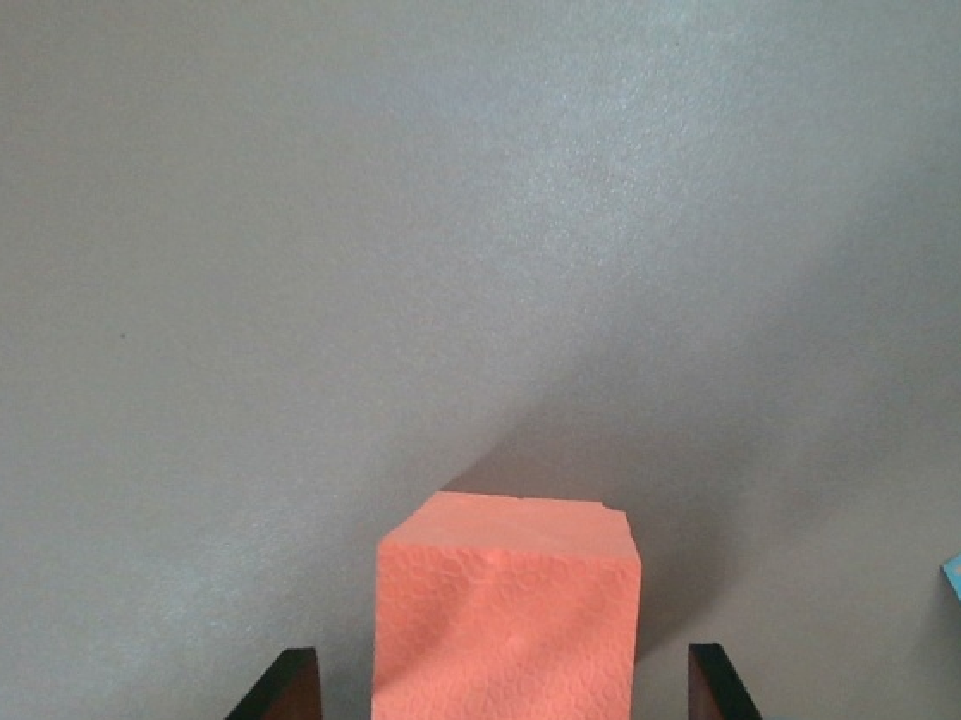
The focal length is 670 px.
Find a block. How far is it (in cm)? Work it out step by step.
Location: (508, 597)
Endpoints: (377, 639), (633, 657)
Apparent span = sqrt((633 - 377)^2 + (657 - 639)^2) = 257 px
Real span: about 5.8 cm
Distance = focal length * real span / apparent span = 670 * 5.8 / 257 = 15.1 cm
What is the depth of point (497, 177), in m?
0.20
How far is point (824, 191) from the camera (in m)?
0.20
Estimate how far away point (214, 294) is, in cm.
20.5
